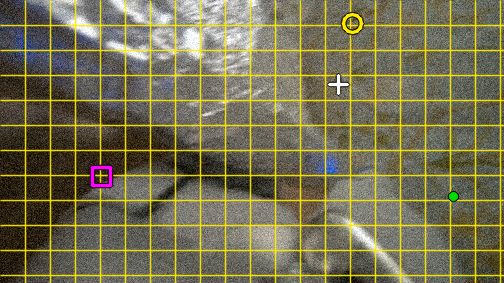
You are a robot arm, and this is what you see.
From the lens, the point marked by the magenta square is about 149 mm away.
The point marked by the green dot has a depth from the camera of 315 mm.
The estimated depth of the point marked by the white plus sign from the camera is 554 mm.
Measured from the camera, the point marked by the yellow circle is 553 mm away.
